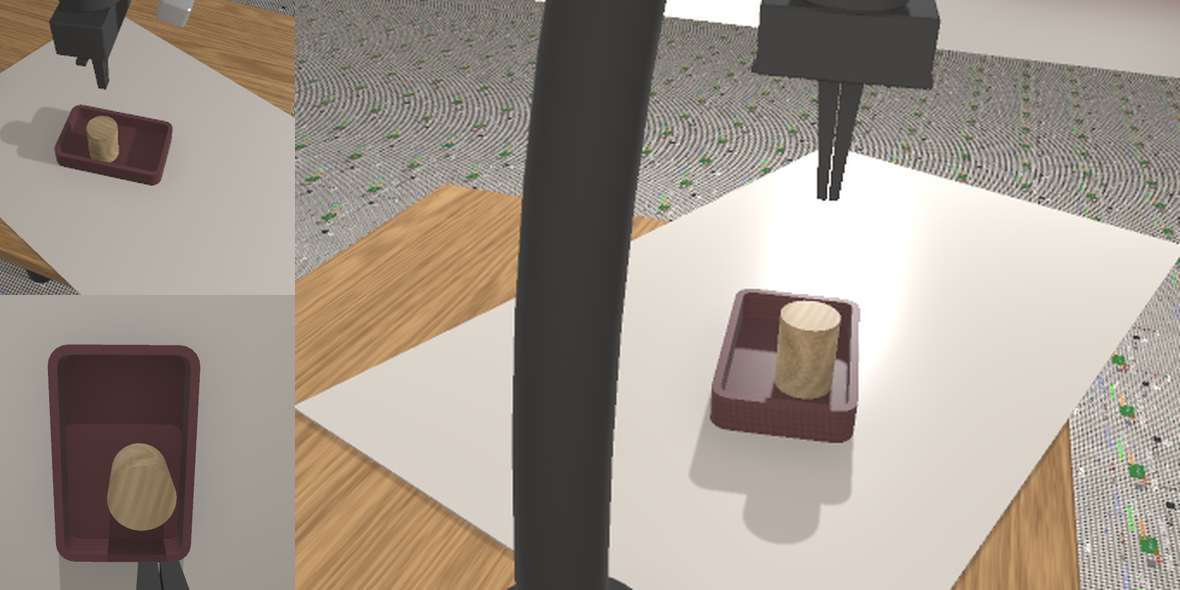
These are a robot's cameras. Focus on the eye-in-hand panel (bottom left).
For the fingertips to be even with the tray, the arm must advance 14 cm.
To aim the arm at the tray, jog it 2 cm to the left and 2 cm up.
